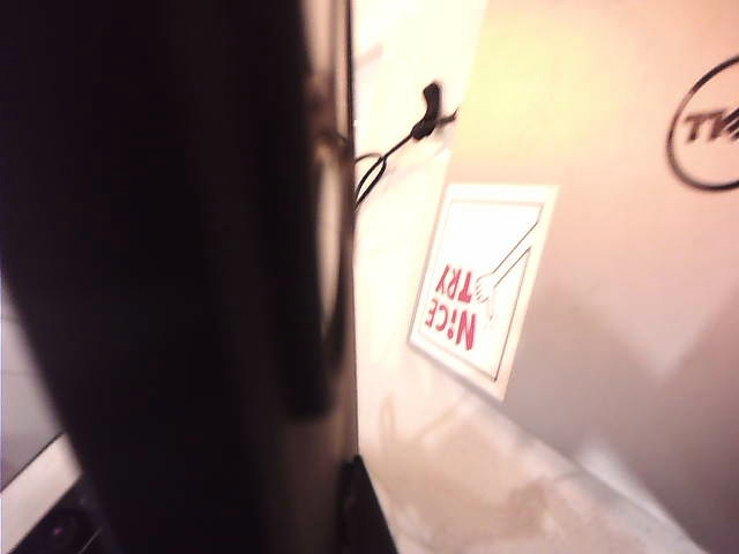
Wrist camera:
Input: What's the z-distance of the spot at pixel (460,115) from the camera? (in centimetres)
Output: 29.6cm.
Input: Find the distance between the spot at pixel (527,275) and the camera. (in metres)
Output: 0.217m.
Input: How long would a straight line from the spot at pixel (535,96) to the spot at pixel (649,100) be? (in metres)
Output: 0.066m.
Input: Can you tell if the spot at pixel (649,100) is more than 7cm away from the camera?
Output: Yes.
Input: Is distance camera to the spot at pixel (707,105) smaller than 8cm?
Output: No.
